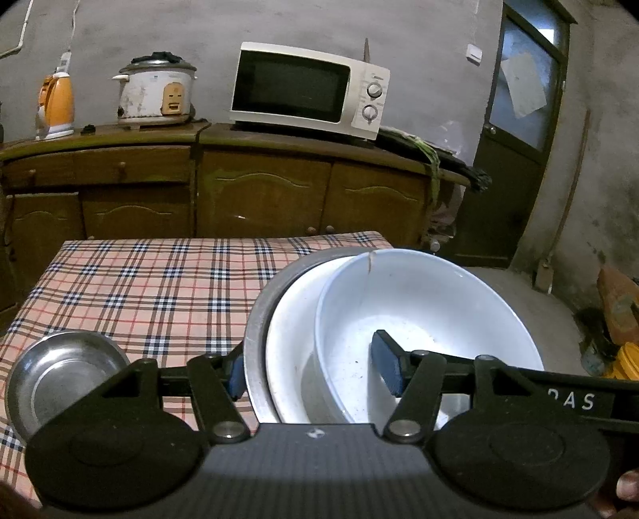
Prompt: Tell me the depth offset from the checked tablecloth at (160, 280) to the rice cooker at (154, 94). A rough figure will do. Tell me briefly.
Response: About 0.17 m further away.

Prompt: Could you work out the distance between the dark door at (515, 140) and the white plate at (292, 319)? A rough figure will do. Answer in a sentence.
Response: That's roughly 2.14 m.

Prompt: Along the camera's depth axis, how much farther is the dark door at (515, 140) than the wooden cabinet at (260, 192)? A rough figure will do. Tell me briefly.
Response: Approximately 0.71 m.

Prompt: Which sits further from the lens, the floor at (558, 318) or the point at (434, 171)? Answer in a sentence.
Response: I'd go with the floor at (558, 318).

Prompt: Tell which is farther away: the microwave at (308, 90) or the cracked white bowl at (431, 304). Answer in a sentence.
Response: It's the microwave.

Prompt: The rice cooker at (154, 94) to the cracked white bowl at (431, 304), how far? A rough figure will do. Tell me briefly.
Response: Around 0.98 m, point to point.

Prompt: Which is at a greater distance from the camera, the point at (548, 325) or the white plate at (292, 319)? Answer in a sentence.
Response: The farther one is the point at (548, 325).

